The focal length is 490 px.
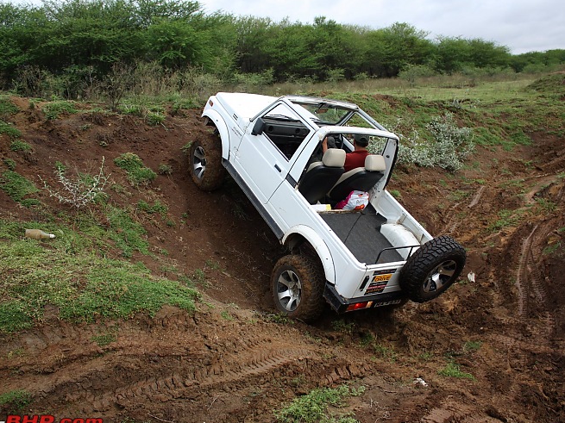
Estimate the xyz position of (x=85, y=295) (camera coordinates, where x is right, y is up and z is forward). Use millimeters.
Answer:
(-1909, -812, 4754)

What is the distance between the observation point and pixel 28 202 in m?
6.35

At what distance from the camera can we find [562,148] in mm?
14626

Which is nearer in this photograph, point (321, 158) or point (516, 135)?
point (321, 158)

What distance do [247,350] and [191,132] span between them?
5707mm

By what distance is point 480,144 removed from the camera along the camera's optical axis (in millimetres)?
14287

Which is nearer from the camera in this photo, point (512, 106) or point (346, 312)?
point (346, 312)

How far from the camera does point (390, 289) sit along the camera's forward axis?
19.2 feet

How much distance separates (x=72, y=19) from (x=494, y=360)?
1475cm

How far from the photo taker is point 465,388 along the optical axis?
5.03 meters

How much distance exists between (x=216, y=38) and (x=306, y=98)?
13.4 metres

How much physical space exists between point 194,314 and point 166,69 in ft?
34.6

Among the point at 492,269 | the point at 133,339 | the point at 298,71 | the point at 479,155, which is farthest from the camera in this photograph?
the point at 298,71

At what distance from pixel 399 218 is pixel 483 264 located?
7.10 ft

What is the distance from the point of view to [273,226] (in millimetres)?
6643

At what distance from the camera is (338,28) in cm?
3284

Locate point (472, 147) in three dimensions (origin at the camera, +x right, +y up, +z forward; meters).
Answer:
(5.30, 1.78, 13.57)

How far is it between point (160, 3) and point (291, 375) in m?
16.0

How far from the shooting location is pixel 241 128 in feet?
23.7

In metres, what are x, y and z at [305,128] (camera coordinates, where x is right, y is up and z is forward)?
(0.37, 1.32, 7.78)

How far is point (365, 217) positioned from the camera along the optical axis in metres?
6.91

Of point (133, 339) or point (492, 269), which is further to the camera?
point (492, 269)

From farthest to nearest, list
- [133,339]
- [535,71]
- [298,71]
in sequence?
[535,71], [298,71], [133,339]
